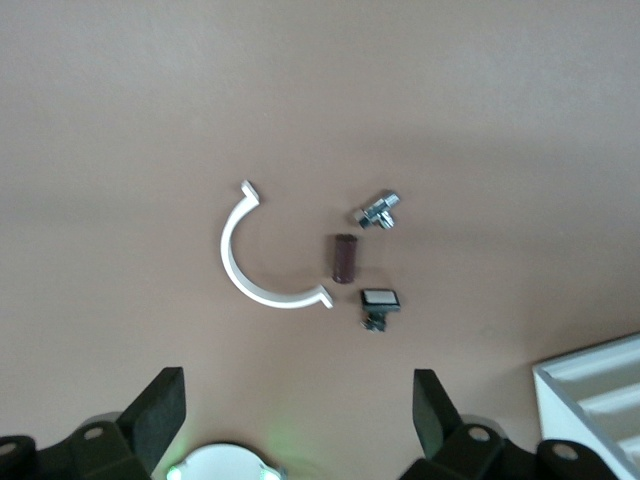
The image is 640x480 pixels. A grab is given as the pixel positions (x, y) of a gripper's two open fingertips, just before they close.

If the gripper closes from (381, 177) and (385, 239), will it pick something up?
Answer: Yes

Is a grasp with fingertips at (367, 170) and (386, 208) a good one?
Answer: No

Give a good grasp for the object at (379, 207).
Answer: [[368, 194], [390, 231]]

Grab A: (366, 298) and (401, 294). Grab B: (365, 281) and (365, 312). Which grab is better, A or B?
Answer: B

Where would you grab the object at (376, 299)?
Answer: [[356, 298], [400, 296]]

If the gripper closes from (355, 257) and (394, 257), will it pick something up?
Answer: No

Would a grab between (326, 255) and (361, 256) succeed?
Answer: Yes

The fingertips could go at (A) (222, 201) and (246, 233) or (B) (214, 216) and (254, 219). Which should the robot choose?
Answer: A

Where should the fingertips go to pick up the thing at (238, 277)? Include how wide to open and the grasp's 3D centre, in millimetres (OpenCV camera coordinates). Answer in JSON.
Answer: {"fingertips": [[230, 287], [259, 273]], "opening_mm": 46, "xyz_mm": [-106, 49, 527]}

